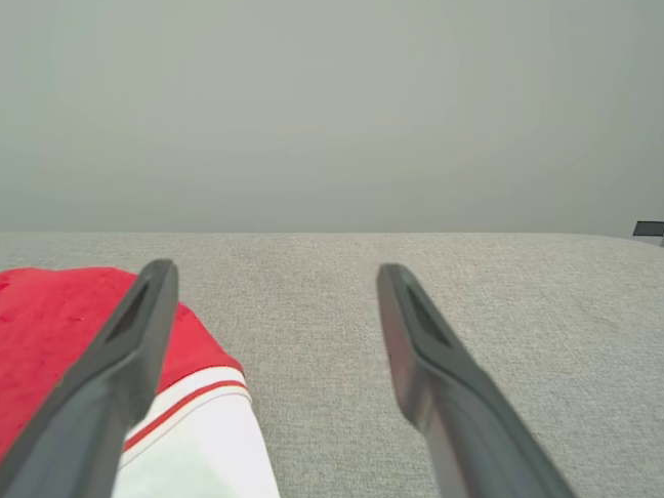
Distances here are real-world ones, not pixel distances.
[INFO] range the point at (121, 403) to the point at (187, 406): 15.9 centimeters
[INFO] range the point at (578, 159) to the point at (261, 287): 43.6 centimeters
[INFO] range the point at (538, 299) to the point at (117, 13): 52.6 centimeters
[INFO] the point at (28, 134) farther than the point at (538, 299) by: 24.6 centimeters
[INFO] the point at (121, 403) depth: 7.6 centimeters
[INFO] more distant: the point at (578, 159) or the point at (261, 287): the point at (578, 159)
